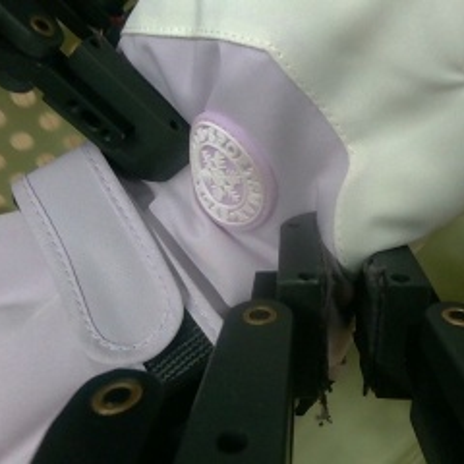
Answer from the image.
Query: If the column index for the glove were accidentally copied from the round badge, would it be too large or too small, with columns numbered left to right?
Result: too small
Query: In the horizontal range covered by the round badge and the glove, is the glove at the left or right end?
Result: right
